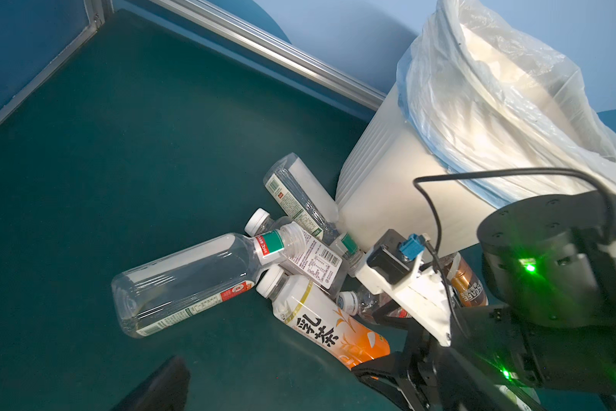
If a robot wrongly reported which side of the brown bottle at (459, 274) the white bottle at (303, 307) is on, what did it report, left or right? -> Right.
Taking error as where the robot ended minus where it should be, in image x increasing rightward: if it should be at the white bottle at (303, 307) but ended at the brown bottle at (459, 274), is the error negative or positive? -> Positive.
